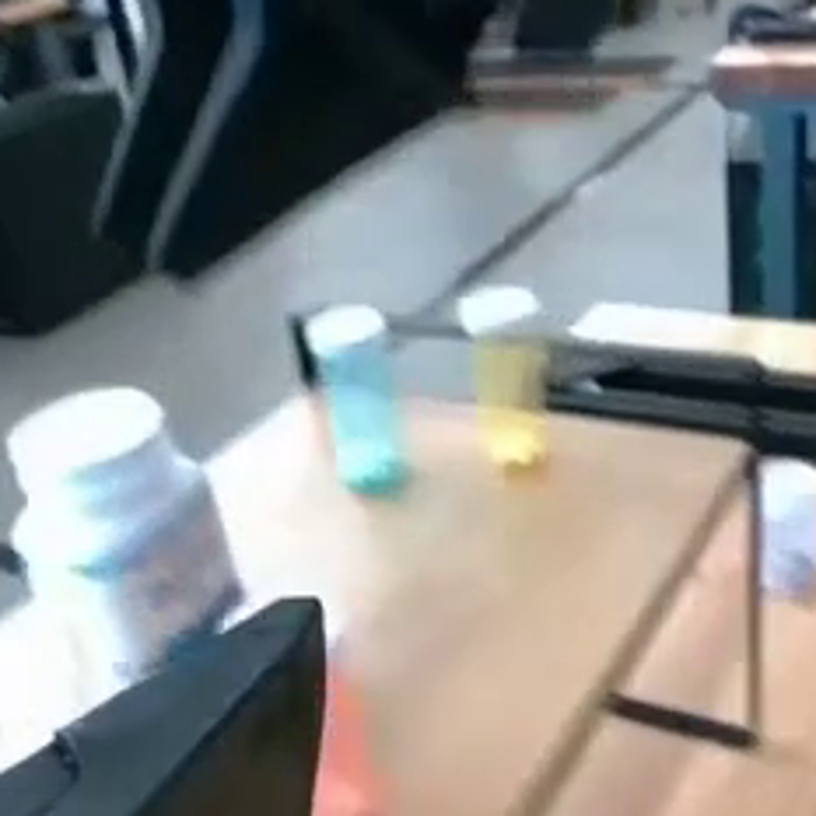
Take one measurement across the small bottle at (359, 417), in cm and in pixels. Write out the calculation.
Actual size ~ 6.9 cm
Endpoints: (341, 305), (372, 492)
Size in pixels = sqrt((372 - 341)**2 + (492 - 305)**2) = 190 px
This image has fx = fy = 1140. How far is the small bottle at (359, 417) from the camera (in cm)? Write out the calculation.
Depth = focal length * actual size / size in pixels = 1140 * 6.9 / 190 = 41.4 cm
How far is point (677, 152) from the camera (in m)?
3.978
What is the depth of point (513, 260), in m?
3.293
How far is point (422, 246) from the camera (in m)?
3.482
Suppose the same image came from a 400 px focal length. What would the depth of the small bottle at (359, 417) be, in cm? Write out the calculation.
Depth = focal length * actual size / size in pixels = 400 * 6.9 / 190 = 14.5 cm
